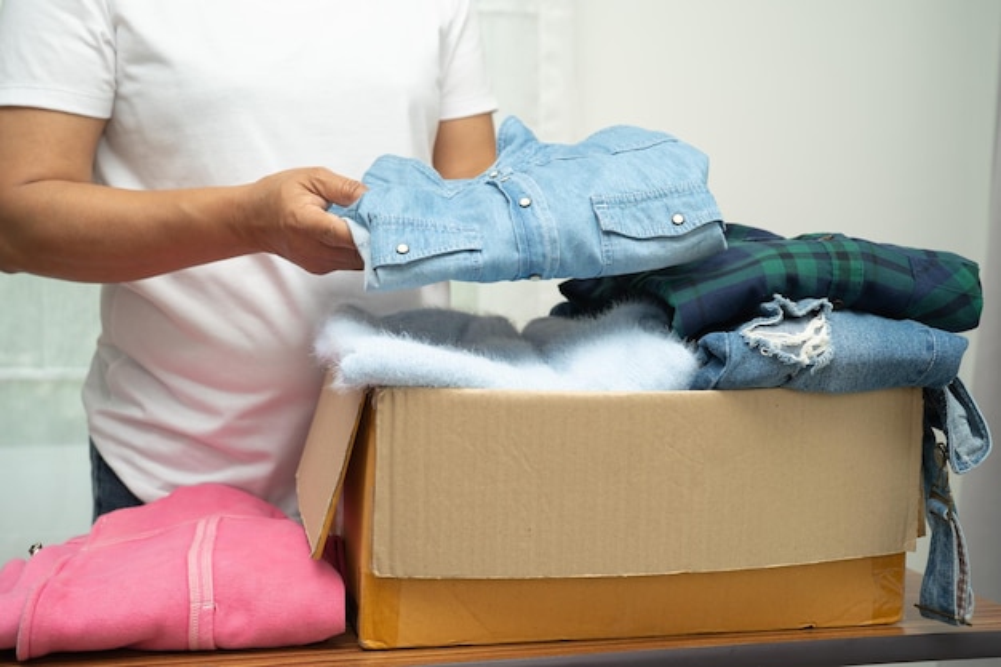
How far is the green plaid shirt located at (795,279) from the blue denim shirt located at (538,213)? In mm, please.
Straight line: 217 mm.
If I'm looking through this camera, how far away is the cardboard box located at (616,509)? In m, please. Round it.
I'd estimate 1.25 m.
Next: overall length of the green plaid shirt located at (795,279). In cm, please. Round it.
I'd put the green plaid shirt located at (795,279) at 33 cm.
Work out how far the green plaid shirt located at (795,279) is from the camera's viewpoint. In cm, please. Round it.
Roughly 131 cm from the viewpoint.
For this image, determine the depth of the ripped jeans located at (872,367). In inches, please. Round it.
Looks like 51 in.
